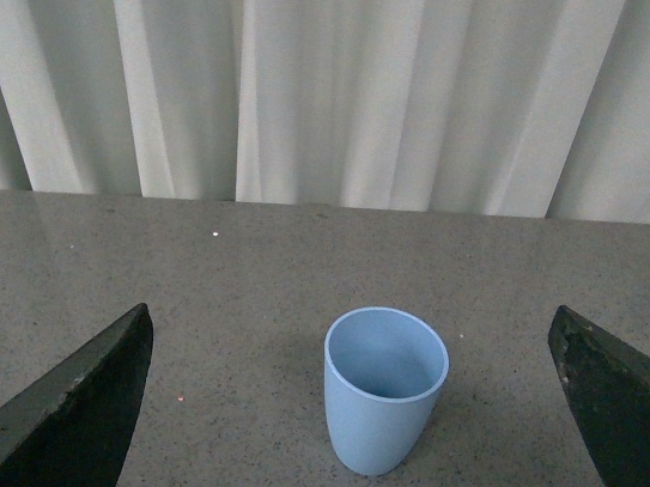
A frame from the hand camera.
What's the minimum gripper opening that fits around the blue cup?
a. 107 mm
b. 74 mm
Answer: b
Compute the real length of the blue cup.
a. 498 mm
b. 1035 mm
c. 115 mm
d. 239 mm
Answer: c
